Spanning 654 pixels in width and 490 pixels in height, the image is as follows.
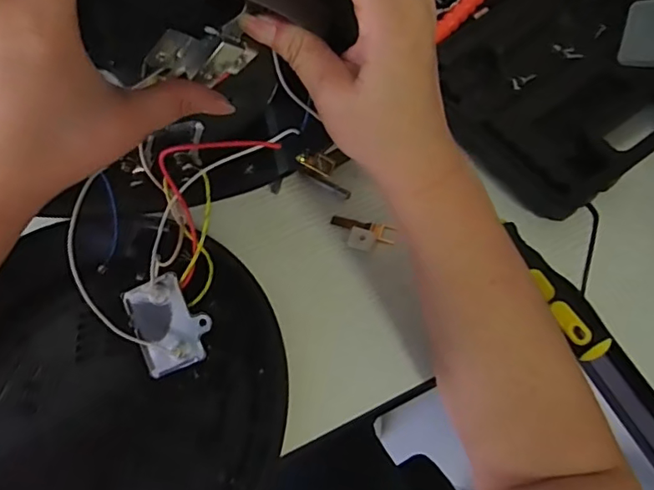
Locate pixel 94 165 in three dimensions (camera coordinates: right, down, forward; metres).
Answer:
(-0.104, -0.035, 0.241)

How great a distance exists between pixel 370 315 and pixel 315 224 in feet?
0.278

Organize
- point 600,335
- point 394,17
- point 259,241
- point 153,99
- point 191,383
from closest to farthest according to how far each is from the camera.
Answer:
point 394,17, point 153,99, point 600,335, point 191,383, point 259,241

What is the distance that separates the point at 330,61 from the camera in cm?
23.9

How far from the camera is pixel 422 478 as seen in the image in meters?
0.566

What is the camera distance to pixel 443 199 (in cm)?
25.5

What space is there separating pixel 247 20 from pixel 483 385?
0.717 feet

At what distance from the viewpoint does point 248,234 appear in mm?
401

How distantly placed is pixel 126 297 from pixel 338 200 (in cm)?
16.7

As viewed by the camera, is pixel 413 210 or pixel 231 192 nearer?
pixel 413 210

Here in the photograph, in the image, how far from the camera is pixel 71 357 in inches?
14.51

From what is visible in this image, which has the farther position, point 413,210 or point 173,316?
point 173,316

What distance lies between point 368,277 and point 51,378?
0.747 feet

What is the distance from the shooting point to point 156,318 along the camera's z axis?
0.352 meters

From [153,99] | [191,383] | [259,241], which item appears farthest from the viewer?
[259,241]

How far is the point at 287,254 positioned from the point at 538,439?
0.209 metres

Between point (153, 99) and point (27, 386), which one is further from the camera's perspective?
point (27, 386)

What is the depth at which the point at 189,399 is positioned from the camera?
342mm

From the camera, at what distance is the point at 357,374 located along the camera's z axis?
353mm

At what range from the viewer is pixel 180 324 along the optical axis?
347 millimetres

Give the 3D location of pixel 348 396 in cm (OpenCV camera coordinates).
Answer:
(1.5, 10.2, 35.0)

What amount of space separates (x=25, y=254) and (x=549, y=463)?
0.374 m

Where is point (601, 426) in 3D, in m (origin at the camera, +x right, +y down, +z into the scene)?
(0.154, 0.102, 0.284)
